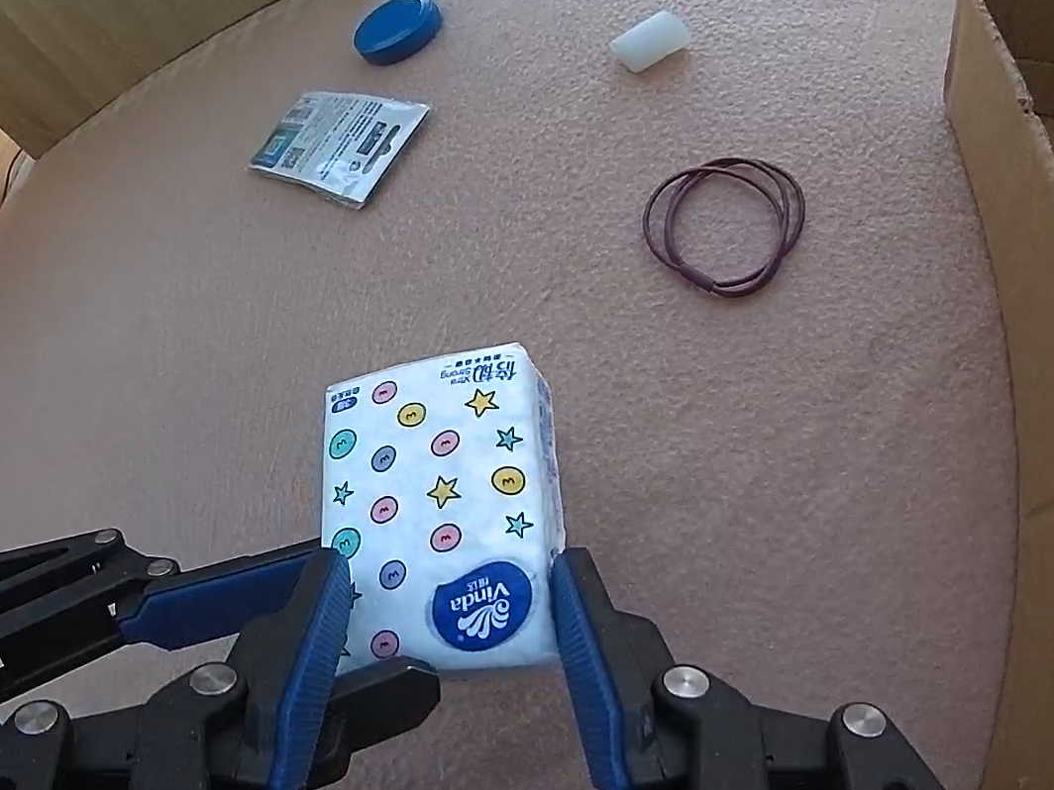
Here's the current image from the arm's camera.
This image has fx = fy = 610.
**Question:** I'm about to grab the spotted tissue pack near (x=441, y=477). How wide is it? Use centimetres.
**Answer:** 5.3cm

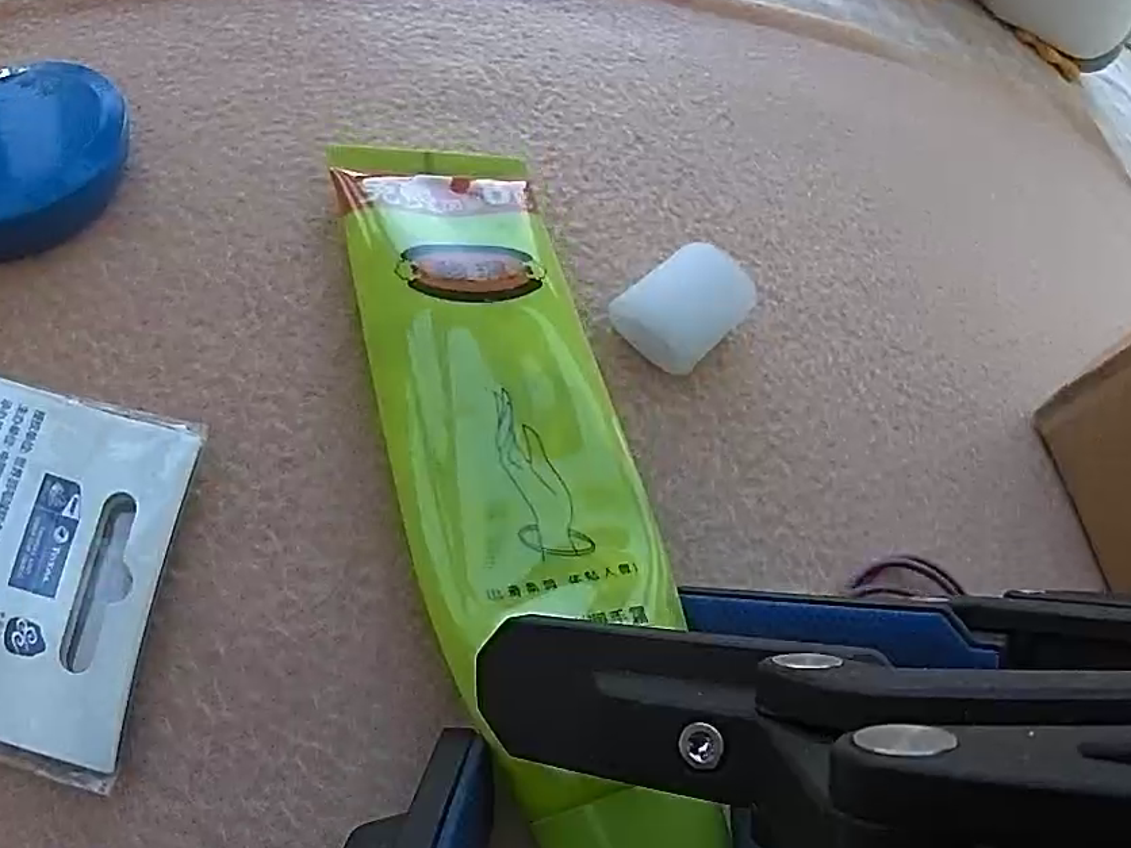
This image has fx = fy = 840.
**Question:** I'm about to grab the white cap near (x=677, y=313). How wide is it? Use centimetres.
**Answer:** 2.1cm

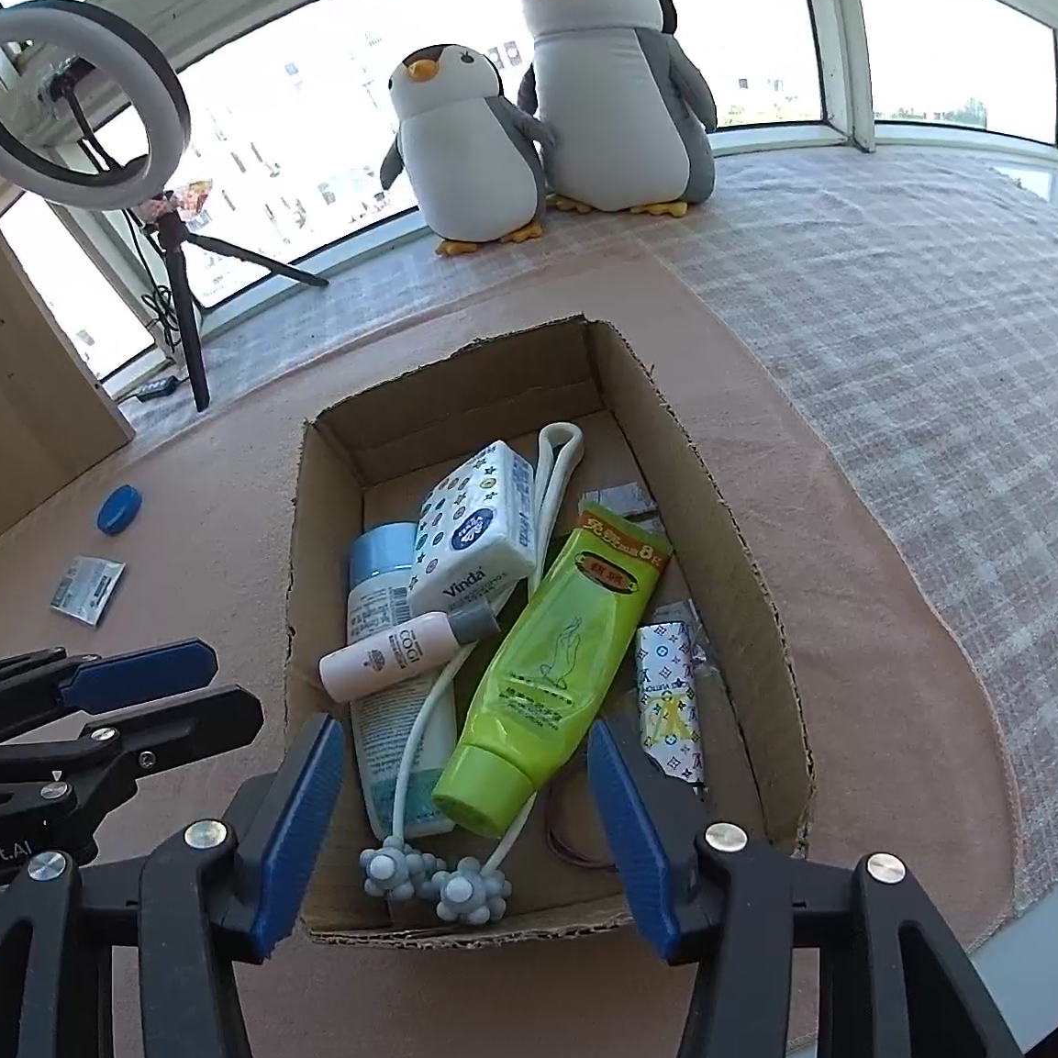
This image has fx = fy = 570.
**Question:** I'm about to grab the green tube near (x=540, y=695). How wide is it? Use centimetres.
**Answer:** 4.2cm

